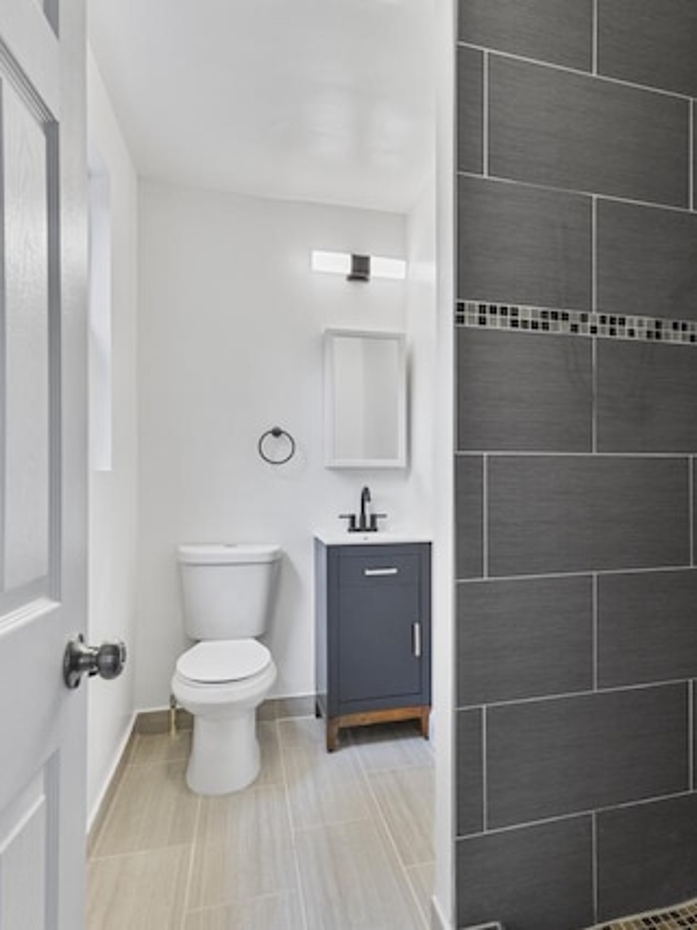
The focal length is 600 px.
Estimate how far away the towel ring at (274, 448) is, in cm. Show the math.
Opposite edges: (256, 446), (297, 446)
True size ~ 20.1 cm
Size in pixels = 297 - 256 = 41 px
Depth = focal length * true size / size in pixels = 600 * 20.1 / 41 = 294.1 cm
